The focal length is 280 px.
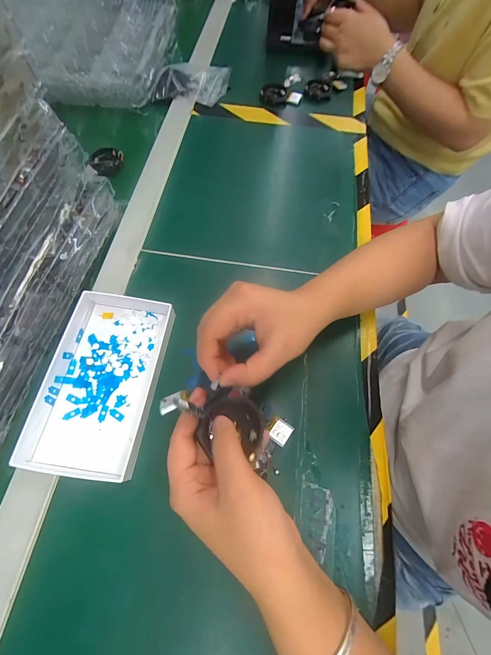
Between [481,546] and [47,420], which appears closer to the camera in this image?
[481,546]

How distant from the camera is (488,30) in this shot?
1.382 ft

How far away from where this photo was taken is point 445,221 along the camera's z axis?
28.7cm

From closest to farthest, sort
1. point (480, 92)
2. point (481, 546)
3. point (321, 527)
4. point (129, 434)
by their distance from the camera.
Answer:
point (481, 546)
point (321, 527)
point (129, 434)
point (480, 92)

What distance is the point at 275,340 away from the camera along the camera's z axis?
216mm

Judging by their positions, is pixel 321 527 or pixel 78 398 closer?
pixel 321 527

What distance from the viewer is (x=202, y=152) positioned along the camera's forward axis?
0.462 m

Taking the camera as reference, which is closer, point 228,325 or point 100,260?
point 228,325

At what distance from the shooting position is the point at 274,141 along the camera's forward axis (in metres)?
0.470

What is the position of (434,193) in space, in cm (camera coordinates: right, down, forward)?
(46.0, -32.7, 68.8)

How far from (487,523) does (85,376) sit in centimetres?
36.3

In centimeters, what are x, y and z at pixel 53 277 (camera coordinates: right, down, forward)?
(-20.9, -5.5, 30.7)

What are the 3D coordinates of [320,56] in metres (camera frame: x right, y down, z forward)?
(0.145, -0.525, 0.550)

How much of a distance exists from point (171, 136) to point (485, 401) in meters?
0.549

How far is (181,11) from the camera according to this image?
0.754 meters

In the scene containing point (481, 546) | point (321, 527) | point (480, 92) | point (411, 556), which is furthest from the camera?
point (480, 92)

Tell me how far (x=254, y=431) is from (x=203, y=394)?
0.051m

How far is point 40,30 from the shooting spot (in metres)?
0.508

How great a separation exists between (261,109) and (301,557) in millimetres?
608

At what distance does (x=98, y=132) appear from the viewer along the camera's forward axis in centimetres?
54.0

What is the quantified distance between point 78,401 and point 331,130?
554 millimetres

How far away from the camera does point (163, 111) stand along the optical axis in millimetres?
515

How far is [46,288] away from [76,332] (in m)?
0.055
